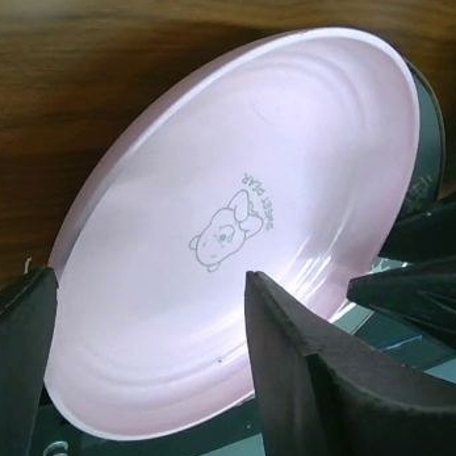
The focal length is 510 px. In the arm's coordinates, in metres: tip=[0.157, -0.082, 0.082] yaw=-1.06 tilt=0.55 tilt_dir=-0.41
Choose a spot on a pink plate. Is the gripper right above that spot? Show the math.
Pink plate: at (270, 164)
Going straight down, the gripper lands at: (99, 206)
Error right in the picture ≈ 0.083 m
Error up in the picture ≈ -0.006 m, ignoring height (the point only appears above the landing spot because of the viewpoint)
Picture right, in the arm's axes = (cos(yaw), sin(yaw)) = (cos(-1.06), sin(-1.06)) = (0.489, -0.872)
Picture up, in the arm's axes = (-sin(yaw), cos(yaw)) = (0.872, 0.489)
Move = error right × picture right + error up × picture up = 0.083 × (0.489, -0.872) + (-0.006) × (0.872, 0.489) = (0.035, -0.075) m
Target = tip + move = (0.157, -0.082) + (0.035, -0.075) = (0.192, -0.157) m
Distance to move = √(0.035² + (-0.075)²) = 0.083 m
Lined up (within 0.02 m)? 0.083 ≥ 0.02, so no
